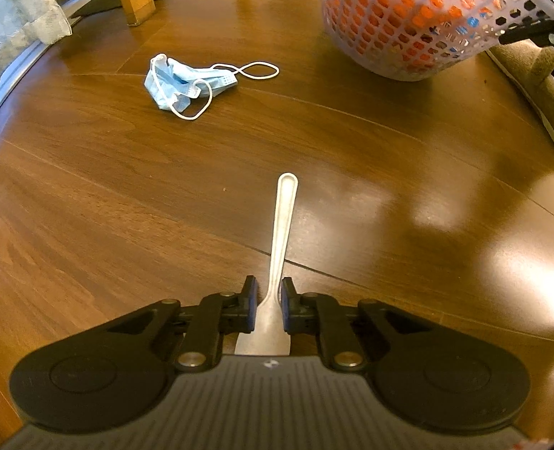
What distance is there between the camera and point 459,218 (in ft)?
0.614

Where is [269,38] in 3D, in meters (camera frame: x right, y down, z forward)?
(-0.008, -0.226, 0.268)

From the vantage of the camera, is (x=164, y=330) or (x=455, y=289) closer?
(x=164, y=330)

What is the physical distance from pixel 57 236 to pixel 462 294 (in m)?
0.352

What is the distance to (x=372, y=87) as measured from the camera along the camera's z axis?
236 millimetres

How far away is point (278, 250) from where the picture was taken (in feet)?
0.596

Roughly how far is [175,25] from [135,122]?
0.205 m

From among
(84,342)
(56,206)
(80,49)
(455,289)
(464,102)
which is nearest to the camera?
(84,342)

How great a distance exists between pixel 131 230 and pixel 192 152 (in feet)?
0.267

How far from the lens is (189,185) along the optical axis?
20.1 cm

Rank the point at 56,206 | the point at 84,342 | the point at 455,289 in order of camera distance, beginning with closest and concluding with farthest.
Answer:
the point at 84,342, the point at 455,289, the point at 56,206

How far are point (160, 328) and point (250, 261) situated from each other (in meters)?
0.110

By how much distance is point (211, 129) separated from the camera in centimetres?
21.9

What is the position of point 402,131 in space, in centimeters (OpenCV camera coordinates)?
(11.6, -8.5, 21.6)

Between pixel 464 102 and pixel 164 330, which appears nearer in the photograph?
pixel 164 330

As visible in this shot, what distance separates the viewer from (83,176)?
0.209 metres

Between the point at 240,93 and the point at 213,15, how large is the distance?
20.5 cm

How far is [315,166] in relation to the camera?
0.204m

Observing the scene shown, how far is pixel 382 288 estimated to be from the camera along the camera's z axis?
0.172 m

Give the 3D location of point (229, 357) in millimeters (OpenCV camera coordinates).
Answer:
(-12, 34, 61)

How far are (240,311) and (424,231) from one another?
0.155 metres

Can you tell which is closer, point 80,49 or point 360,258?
point 360,258

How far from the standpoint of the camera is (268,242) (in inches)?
7.27
